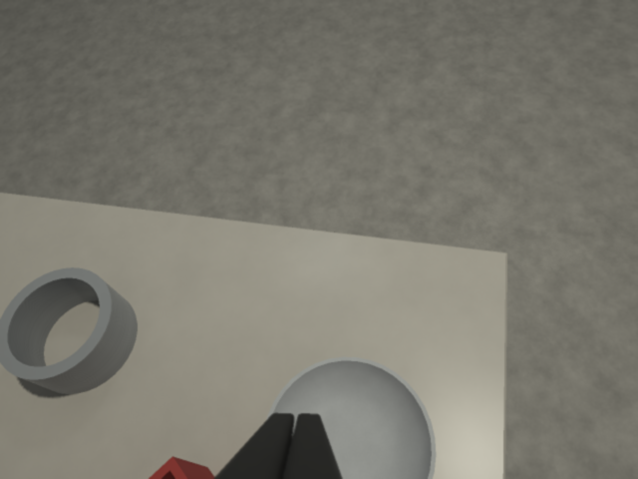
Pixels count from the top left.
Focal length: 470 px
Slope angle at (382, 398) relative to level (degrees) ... 33°
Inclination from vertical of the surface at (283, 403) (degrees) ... 32°
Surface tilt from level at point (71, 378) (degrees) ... 90°
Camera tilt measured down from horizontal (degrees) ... 59°
